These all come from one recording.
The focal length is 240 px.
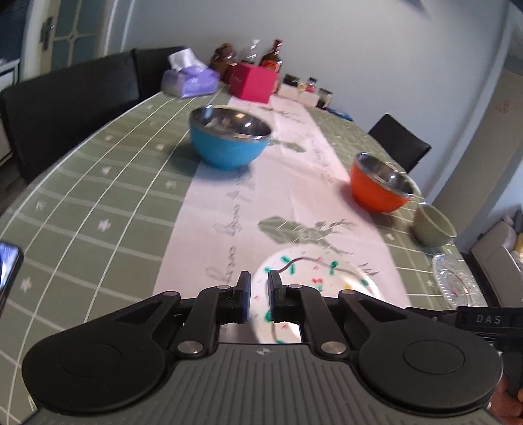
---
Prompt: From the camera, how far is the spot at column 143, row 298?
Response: ~17.8 centimeters

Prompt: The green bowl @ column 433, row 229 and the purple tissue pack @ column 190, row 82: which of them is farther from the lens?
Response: the purple tissue pack

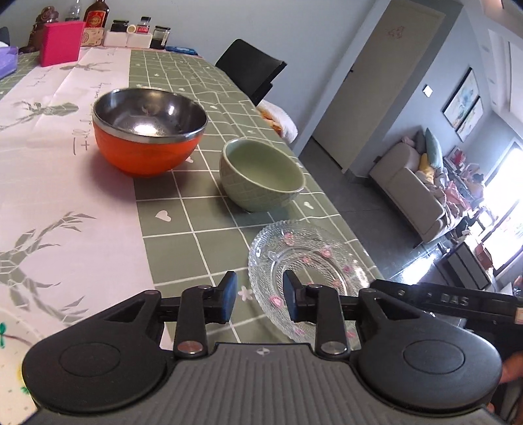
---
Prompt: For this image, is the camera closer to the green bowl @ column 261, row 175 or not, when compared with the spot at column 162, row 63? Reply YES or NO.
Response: YES

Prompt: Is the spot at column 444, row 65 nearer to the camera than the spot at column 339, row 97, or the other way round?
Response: the spot at column 444, row 65

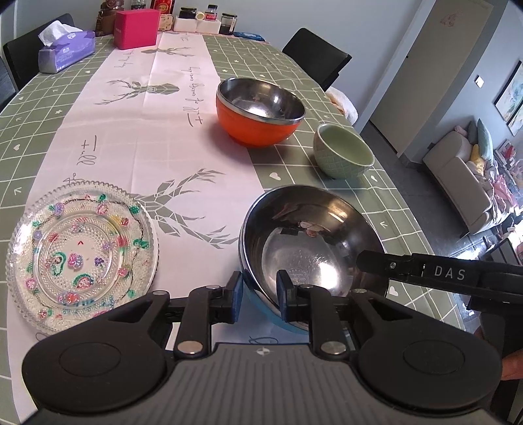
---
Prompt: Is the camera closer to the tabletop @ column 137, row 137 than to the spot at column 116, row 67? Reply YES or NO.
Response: YES

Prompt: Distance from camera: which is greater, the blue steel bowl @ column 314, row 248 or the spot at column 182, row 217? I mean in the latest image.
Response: the spot at column 182, row 217

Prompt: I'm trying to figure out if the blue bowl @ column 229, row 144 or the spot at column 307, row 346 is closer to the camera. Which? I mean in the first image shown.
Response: the spot at column 307, row 346

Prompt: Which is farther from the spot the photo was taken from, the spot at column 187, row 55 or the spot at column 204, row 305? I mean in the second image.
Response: the spot at column 187, row 55

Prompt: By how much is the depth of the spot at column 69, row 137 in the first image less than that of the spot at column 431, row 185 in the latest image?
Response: 191.7 centimeters

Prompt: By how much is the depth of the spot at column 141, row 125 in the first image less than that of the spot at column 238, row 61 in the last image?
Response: 18.8 centimeters

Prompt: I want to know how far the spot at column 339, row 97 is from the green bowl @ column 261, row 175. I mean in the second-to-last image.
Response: ~261.6 centimeters

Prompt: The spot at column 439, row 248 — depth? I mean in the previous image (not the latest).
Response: ~247.4 centimeters

